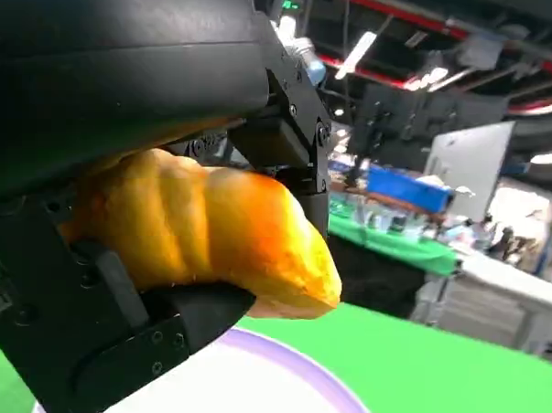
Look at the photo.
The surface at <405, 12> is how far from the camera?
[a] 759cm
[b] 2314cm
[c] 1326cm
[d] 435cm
[d] 435cm
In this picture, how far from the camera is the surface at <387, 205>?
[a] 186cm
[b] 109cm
[b] 109cm
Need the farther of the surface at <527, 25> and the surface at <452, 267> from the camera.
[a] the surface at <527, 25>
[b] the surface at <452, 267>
[a] the surface at <527, 25>
